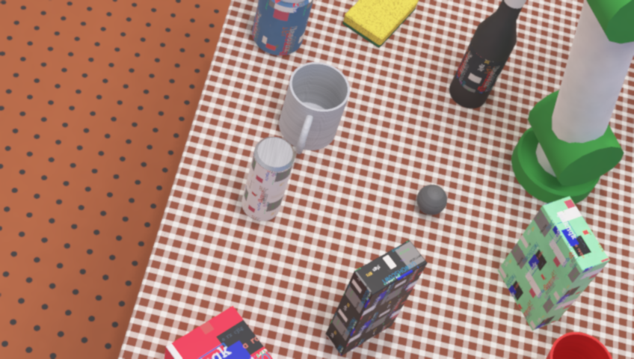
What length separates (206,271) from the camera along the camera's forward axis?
1.44 meters

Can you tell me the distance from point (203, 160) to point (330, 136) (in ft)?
0.60

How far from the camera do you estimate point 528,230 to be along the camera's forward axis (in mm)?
1422

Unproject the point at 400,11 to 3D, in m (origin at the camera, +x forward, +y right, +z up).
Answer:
(1.713, 0.129, 0.261)

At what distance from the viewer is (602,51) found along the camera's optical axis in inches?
51.72

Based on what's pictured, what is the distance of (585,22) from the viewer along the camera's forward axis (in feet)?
4.26

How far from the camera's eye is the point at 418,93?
1664mm

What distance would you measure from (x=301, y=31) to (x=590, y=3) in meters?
0.50

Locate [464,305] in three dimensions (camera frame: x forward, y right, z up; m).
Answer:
(1.485, 0.199, -0.170)

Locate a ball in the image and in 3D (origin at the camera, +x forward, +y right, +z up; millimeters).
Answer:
[431,199], at (1519, 158, -27)

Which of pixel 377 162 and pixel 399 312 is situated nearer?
pixel 399 312

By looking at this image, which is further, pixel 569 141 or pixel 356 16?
pixel 356 16

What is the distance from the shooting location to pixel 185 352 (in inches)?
52.24

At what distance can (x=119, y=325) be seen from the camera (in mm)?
2107

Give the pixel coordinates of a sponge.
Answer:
(378, 18)

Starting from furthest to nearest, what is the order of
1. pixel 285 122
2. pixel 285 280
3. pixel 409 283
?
pixel 285 122 → pixel 285 280 → pixel 409 283

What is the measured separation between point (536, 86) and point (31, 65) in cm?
117.5

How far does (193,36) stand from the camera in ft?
8.23

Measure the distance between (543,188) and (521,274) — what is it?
0.534 feet
